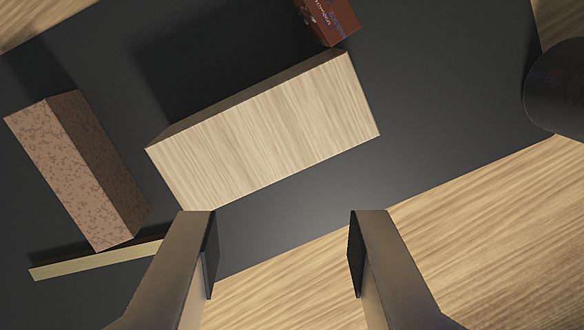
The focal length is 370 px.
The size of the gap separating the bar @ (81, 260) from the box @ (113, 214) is 1.8 cm.
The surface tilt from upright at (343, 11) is 90°.
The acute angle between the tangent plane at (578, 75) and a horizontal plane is 90°.
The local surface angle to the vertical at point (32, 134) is 90°.
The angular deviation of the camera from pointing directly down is 20°.
